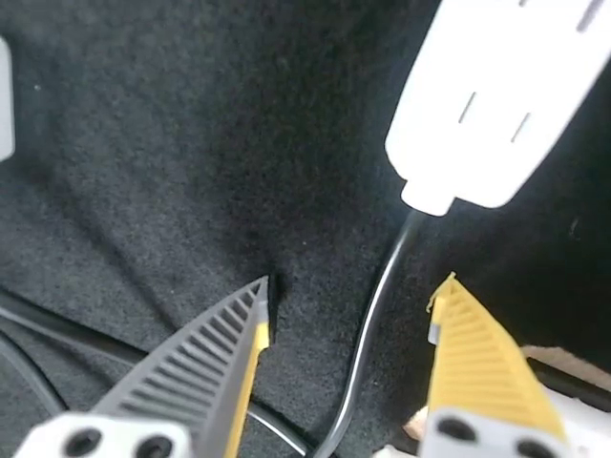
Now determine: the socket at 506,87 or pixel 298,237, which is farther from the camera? Pixel 298,237 is farther.
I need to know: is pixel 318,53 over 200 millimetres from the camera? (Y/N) N
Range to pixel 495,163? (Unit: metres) I'd say 0.086 metres.
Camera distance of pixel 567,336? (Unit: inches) Estimated at 5.2 inches.
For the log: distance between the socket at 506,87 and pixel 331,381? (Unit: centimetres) Close to 10.4 centimetres.
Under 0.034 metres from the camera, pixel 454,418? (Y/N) N
